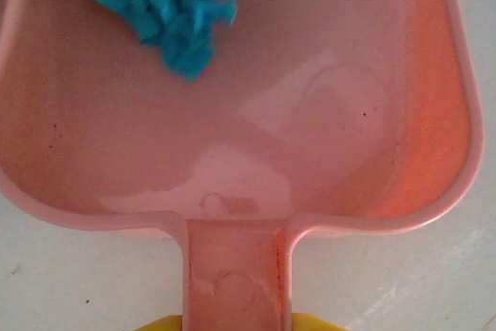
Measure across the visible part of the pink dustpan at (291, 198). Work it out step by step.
True size ≈ 11.6 cm
Endpoints: (9, 198), (460, 198)
Size in the image = 460 - 9 = 451 px
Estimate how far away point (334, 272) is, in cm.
13.2
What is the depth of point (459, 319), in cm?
13.2
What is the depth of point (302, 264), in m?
0.13
